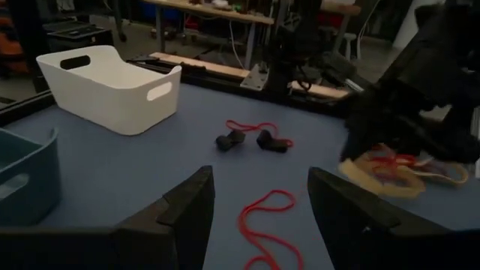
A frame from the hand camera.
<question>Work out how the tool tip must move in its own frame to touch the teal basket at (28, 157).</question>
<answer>left by 18.4 centimetres, then down by 2.8 centimetres, then forward by 8.1 centimetres</answer>
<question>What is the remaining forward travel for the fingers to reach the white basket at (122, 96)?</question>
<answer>22.9 centimetres</answer>
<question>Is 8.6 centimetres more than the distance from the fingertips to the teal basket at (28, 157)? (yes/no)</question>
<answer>no</answer>
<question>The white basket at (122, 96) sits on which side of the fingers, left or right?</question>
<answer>left</answer>
